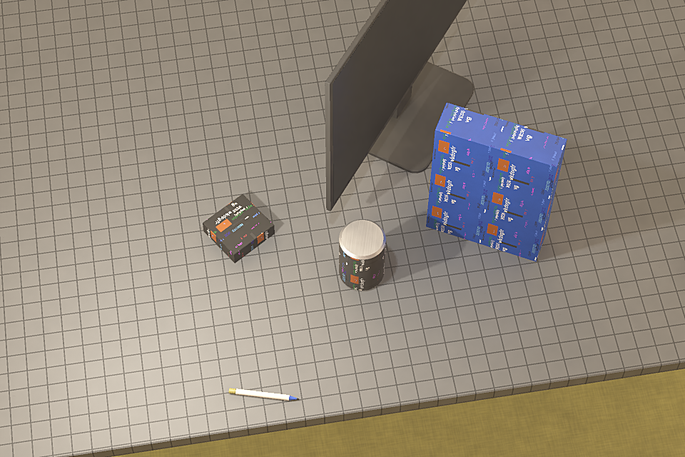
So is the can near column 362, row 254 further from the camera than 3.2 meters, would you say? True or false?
false
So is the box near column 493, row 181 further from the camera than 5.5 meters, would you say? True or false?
false
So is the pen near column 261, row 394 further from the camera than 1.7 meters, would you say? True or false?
true
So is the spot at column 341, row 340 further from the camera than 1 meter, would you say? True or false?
true
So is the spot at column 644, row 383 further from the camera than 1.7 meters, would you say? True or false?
true
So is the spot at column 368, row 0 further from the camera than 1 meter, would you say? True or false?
true
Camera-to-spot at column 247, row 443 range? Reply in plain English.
The spot at column 247, row 443 is at a depth of 3.14 meters.
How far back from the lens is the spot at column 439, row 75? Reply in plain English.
By my estimate, the spot at column 439, row 75 is 2.71 meters from the camera.
